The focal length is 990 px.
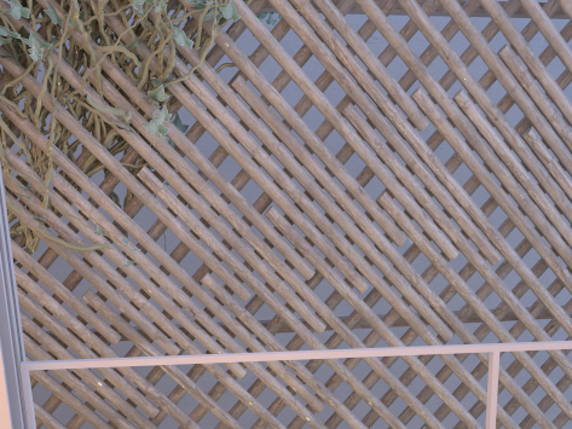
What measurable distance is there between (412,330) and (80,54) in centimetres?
110

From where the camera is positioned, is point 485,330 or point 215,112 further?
point 485,330

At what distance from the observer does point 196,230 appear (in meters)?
2.72

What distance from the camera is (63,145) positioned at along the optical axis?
2.67 meters

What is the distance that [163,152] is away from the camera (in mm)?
2701

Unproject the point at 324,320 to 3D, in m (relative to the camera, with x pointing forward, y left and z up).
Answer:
(2.91, -0.11, -0.29)

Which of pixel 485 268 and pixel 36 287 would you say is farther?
pixel 485 268

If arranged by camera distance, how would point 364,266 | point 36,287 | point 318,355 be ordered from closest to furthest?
point 318,355 → point 36,287 → point 364,266

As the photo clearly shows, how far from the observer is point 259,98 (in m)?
2.76

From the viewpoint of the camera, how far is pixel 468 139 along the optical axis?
288 cm

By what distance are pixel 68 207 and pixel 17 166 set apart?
5.6 inches

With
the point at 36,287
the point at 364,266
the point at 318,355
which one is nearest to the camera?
the point at 318,355

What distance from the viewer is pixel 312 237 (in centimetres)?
279

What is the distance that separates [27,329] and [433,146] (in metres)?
1.18

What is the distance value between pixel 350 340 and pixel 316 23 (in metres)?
0.76

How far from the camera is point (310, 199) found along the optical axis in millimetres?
2790

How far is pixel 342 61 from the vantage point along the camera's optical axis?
2801mm

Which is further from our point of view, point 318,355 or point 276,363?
point 276,363

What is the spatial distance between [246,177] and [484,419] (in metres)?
1.95

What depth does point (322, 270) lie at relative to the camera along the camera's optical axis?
280 centimetres

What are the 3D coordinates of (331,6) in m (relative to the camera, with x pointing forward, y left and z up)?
(2.79, -0.11, 0.46)

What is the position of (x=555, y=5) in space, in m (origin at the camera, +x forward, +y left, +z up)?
(2.98, -0.71, 0.51)

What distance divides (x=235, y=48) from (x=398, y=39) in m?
0.41
